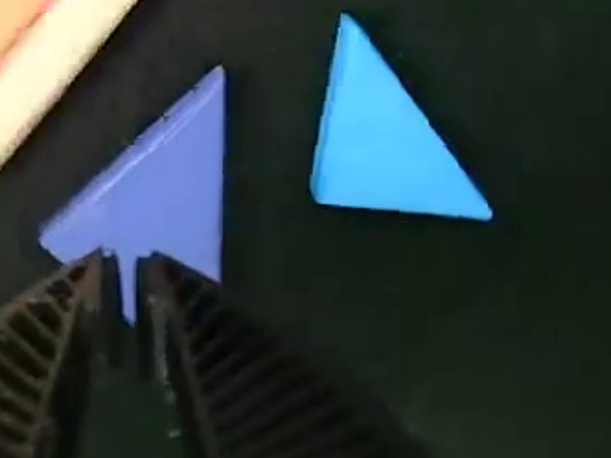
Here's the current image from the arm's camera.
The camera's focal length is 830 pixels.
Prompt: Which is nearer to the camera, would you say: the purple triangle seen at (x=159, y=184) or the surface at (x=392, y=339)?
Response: purple triangle seen at (x=159, y=184)

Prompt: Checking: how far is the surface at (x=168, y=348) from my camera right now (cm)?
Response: 11.4

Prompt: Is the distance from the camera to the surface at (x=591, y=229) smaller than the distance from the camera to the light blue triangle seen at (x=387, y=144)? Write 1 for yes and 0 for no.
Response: 0

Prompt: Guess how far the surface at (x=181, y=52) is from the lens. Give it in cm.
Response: 14.9

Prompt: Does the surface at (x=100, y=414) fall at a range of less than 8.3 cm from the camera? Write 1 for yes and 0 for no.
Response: 0

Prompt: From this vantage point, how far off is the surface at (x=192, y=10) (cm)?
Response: 14.6

